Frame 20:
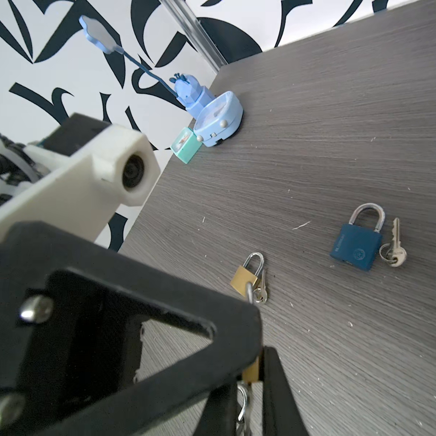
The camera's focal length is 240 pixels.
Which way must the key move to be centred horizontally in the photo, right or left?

Left

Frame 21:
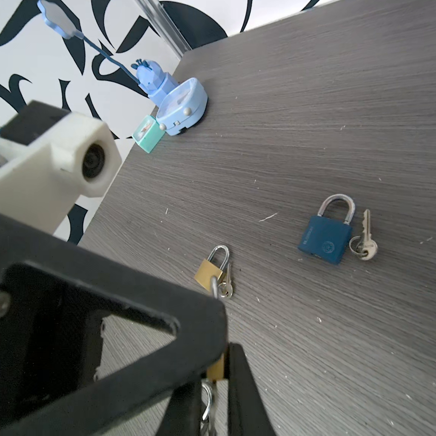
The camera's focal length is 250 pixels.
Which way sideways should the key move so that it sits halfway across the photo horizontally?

Left

